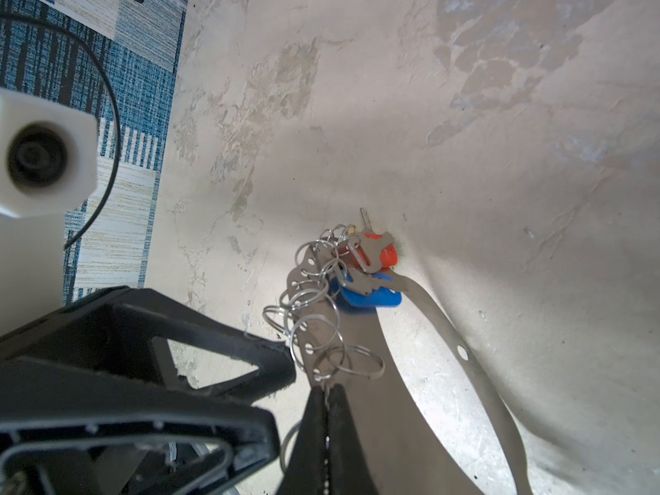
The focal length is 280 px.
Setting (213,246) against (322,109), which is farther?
(213,246)

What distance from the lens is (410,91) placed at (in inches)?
8.66

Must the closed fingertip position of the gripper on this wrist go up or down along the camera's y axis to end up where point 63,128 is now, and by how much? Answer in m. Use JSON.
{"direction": "up", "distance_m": 0.085}

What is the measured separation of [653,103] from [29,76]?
0.766 m

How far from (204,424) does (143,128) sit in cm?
69.5

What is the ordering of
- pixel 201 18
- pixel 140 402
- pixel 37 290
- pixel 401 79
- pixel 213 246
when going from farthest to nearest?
pixel 201 18
pixel 213 246
pixel 401 79
pixel 37 290
pixel 140 402

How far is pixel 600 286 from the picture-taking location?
14.4 cm

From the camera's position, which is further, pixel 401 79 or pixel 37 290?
pixel 401 79

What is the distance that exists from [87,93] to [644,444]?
0.801 meters

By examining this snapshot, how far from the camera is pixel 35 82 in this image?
467 millimetres

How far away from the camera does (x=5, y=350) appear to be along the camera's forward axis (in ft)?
0.282

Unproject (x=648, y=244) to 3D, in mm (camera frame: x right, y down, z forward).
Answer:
(150, -1, 134)

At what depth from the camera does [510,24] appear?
0.178m

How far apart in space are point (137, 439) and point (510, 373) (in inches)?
7.15

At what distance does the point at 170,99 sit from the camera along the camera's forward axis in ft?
2.039

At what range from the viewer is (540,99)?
165 millimetres

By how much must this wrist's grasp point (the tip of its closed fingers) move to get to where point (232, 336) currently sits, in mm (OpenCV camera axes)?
(-36, -17, 15)

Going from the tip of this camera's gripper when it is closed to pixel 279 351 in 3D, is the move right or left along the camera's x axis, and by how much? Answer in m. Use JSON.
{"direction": "left", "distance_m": 0.017}

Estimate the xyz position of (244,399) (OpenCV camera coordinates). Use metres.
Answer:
(-0.035, 0.058, 0.113)

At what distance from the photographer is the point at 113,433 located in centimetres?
7.1

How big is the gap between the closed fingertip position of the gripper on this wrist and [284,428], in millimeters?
224

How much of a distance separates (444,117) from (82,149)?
20.6 centimetres

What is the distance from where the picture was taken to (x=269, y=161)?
0.331 m

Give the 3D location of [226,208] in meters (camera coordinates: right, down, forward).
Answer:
(-0.145, -0.050, 0.386)

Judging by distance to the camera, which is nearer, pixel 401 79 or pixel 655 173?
pixel 655 173

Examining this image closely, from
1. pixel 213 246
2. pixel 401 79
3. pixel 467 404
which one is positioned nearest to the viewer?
pixel 467 404

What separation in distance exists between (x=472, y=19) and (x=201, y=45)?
482 millimetres
